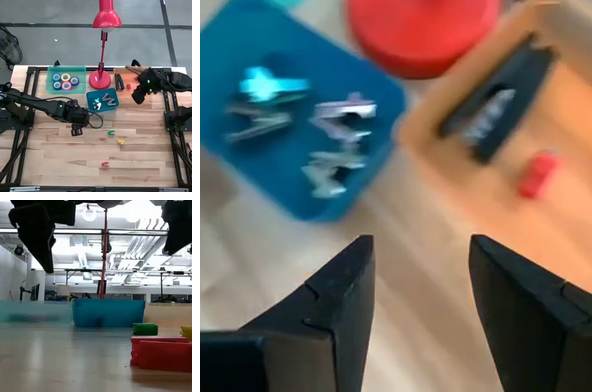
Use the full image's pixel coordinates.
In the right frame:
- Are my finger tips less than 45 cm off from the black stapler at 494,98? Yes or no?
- Yes
